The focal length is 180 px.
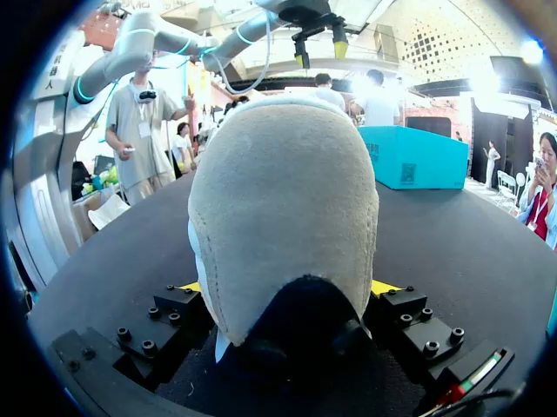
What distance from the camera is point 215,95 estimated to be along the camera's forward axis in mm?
4274

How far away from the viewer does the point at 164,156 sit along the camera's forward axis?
942 millimetres

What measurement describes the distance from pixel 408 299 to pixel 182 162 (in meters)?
3.54

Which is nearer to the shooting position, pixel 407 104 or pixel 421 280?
pixel 421 280

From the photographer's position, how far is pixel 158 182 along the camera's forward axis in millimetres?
919

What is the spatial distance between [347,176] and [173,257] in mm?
198

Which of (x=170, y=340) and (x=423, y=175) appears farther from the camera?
(x=423, y=175)

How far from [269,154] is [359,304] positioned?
64mm

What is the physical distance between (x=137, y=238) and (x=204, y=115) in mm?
4829

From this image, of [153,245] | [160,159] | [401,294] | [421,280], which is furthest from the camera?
[160,159]

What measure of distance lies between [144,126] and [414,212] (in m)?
1.28

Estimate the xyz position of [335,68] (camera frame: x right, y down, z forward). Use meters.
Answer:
(1.329, -4.369, 4.089)

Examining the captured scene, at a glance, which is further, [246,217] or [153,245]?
[153,245]

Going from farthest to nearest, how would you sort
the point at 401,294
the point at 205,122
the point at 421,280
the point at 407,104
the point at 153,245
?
the point at 407,104
the point at 205,122
the point at 153,245
the point at 421,280
the point at 401,294

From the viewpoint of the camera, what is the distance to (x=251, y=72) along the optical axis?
15.301 feet

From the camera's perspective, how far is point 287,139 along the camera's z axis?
0.05 m

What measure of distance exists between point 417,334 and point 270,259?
6.3 cm

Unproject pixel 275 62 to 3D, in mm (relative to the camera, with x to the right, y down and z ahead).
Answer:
(-499, -4812, 4359)

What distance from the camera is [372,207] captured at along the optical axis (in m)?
0.06

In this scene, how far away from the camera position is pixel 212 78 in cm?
395.3

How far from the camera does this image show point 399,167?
13.16 inches

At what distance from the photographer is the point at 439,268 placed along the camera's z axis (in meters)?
0.13

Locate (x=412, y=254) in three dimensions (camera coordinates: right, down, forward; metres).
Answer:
(0.127, 0.043, 0.157)
